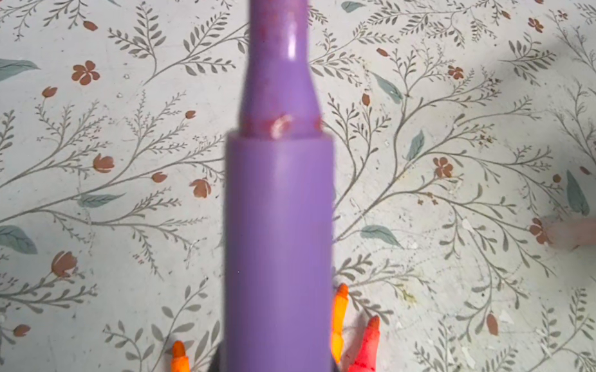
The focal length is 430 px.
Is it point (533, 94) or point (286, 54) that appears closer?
point (286, 54)

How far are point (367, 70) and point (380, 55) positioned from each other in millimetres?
22

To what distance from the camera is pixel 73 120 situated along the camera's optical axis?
0.241 m

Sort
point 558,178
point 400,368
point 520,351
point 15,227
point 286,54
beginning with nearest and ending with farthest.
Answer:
1. point 286,54
2. point 15,227
3. point 400,368
4. point 520,351
5. point 558,178

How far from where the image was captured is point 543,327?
0.929ft

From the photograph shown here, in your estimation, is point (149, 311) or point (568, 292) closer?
point (149, 311)

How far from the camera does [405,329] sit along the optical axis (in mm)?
256

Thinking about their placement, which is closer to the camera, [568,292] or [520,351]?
[520,351]

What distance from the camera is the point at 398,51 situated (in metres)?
0.343

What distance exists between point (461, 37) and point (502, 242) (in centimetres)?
17.1

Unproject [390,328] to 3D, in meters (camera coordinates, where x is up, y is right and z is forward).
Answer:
(-0.070, 0.049, 0.254)

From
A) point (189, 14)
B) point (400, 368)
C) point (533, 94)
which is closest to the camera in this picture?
point (400, 368)

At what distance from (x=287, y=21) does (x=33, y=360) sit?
0.673 ft

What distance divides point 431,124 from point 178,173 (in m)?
0.185

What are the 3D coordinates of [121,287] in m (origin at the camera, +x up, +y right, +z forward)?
(-0.045, -0.088, 0.219)

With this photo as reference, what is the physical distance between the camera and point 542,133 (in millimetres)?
353

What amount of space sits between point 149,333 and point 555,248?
0.854ft

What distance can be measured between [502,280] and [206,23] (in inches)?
9.88

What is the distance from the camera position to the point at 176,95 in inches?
10.55

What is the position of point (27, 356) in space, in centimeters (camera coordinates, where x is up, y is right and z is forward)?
(-6.9, -12.0, 19.7)

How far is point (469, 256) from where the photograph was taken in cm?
28.7

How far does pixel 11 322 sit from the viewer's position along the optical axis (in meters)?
0.199

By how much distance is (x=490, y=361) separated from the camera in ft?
0.867
